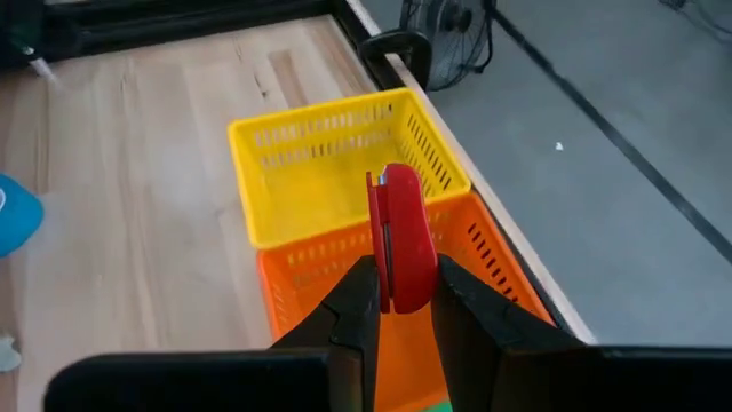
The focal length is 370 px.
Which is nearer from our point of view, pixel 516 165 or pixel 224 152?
pixel 224 152

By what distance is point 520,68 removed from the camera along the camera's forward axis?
1.721 metres

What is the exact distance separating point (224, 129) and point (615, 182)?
147.9 cm

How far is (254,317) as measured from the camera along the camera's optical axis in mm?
257

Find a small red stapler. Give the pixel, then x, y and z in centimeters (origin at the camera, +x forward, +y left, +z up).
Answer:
(400, 235), at (9.5, -0.7, -0.7)

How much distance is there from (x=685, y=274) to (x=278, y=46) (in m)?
1.423

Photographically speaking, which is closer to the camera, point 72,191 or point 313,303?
point 313,303

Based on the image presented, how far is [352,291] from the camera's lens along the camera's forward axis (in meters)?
0.080

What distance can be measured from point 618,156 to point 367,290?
170.2 centimetres

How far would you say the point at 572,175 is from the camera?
1386 millimetres

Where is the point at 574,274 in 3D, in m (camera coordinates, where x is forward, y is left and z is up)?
(1.160, -0.633, -0.213)

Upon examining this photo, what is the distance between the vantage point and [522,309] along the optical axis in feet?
0.236

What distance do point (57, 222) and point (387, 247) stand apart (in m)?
0.312

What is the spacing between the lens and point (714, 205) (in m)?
1.356

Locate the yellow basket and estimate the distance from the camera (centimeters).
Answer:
[332, 155], 32.1 centimeters

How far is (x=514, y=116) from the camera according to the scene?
1.537 m

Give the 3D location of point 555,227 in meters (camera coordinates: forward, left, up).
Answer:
(1.252, -0.616, -0.070)

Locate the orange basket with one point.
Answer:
(480,258)

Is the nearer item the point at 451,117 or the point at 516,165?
the point at 516,165

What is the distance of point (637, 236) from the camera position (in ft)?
4.131
